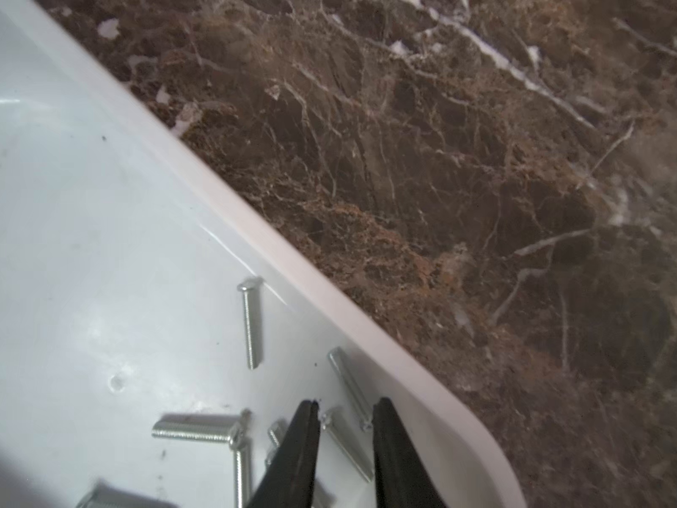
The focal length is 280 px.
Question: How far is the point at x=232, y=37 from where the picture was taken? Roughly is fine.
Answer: It's 13 centimeters away.

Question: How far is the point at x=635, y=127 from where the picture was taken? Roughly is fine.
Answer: It's 15 centimeters away.

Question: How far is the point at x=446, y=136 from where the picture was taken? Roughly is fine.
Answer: It's 14 centimeters away.

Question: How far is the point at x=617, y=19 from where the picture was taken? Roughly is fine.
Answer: It's 15 centimeters away.

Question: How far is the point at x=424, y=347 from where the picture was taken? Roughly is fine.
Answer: It's 13 centimeters away.

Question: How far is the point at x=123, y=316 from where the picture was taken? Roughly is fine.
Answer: It's 11 centimeters away.

